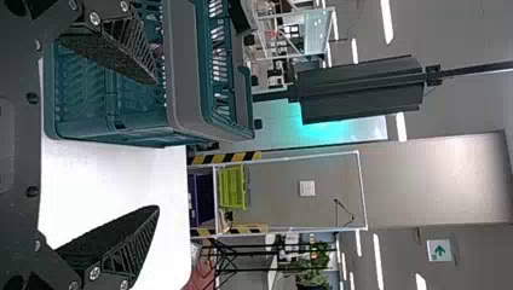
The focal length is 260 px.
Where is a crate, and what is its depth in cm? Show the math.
Pixel: (232, 189)
Edges: (230, 166), (233, 207)
Size in pixels = √((233 − 230)² + (207 − 166)²) = 41 px
True size ≈ 31.7 cm
Depth = focal length × true size / size in pixels = 260 × 31.7 / 41 = 201.0 cm
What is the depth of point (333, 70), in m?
1.631
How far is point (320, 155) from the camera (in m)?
2.077
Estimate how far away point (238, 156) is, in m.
2.387
